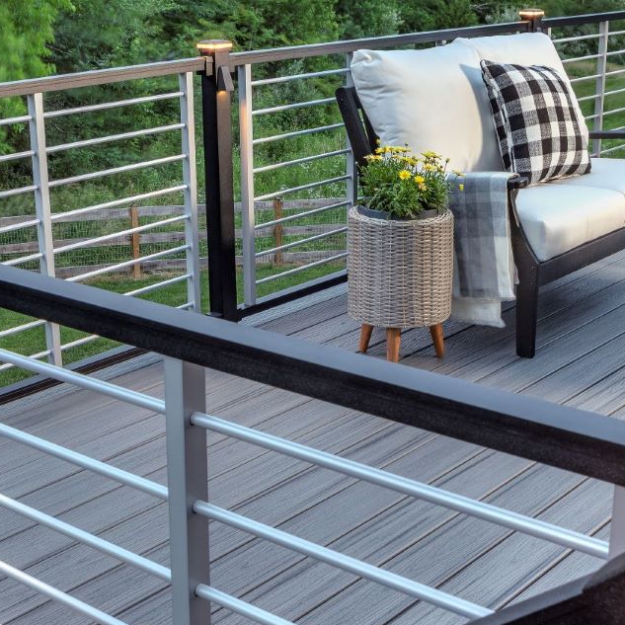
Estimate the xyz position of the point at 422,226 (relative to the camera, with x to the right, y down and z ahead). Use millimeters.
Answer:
(321, -251, 3410)

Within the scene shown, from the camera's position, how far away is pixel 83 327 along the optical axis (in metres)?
1.09

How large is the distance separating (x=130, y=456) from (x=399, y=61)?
1.62 metres

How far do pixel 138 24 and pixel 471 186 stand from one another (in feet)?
33.6

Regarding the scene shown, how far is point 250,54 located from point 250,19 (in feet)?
39.1

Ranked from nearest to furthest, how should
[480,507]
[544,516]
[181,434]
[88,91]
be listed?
[480,507]
[181,434]
[544,516]
[88,91]

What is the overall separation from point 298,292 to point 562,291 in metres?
0.99

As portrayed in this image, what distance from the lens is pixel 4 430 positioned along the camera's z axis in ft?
4.87

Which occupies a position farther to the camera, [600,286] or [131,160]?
[131,160]

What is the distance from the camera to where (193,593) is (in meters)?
1.26

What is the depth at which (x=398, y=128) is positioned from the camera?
375 cm

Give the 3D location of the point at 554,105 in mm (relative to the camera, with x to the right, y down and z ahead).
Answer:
(834, -715, 4017)

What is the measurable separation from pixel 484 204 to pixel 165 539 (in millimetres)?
1603

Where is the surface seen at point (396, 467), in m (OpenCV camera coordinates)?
(0.21, 0.38, 2.87)

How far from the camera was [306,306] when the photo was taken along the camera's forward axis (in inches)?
165

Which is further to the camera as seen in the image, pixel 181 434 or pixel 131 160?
pixel 131 160

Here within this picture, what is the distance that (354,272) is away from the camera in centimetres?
356

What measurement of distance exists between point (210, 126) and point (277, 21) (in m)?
12.9

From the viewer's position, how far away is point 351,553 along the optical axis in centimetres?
244

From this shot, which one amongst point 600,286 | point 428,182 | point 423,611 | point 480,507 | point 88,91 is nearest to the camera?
point 480,507

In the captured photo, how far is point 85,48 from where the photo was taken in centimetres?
1310

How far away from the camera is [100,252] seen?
13040 millimetres
